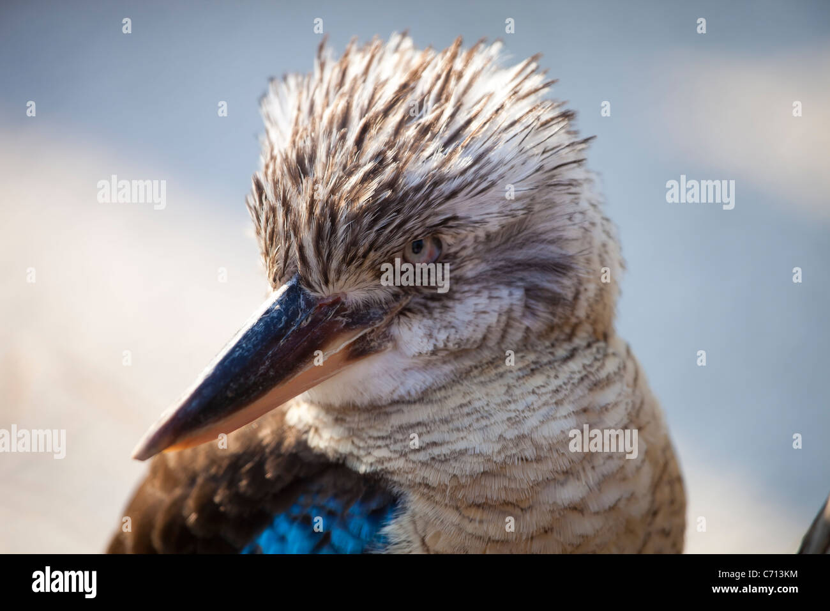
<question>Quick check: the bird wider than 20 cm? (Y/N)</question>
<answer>N</answer>
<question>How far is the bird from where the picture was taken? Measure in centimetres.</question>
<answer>22.1 cm, roughly.</answer>
